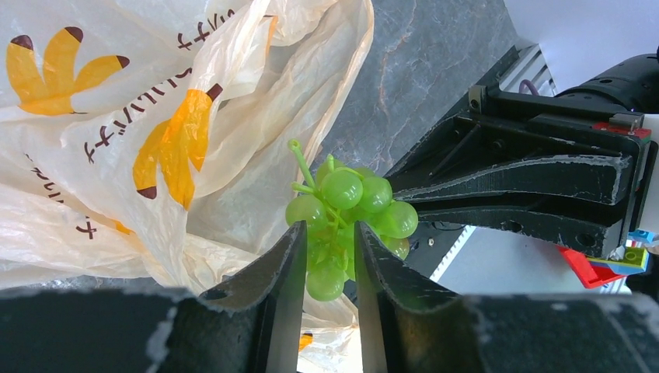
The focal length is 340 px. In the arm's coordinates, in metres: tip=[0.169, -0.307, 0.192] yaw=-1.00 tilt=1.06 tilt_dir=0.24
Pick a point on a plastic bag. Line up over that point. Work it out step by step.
Plastic bag: pixel (161, 93)
Where the gripper would land: (321, 228)
Error right in the picture ≈ -0.068 m
Error up in the picture ≈ 0.063 m
Picture right, in the arm's axes = (cos(yaw), sin(yaw)) = (cos(-1.00), sin(-1.00)) = (0.540, -0.841)
Picture up, in the arm's axes = (-sin(yaw), cos(yaw)) = (0.841, 0.540)
Move = error right × picture right + error up × picture up = -0.068 × (0.540, -0.841) + 0.063 × (0.841, 0.540) = (0.016, 0.091) m
New position = tip + move = (0.169, -0.307) + (0.016, 0.091) = (0.185, -0.216) m
Distance to move = √(0.016² + 0.091²) = 0.092 m
Lined up before the move (within 0.02 m)? 0.092 ≥ 0.02, so no
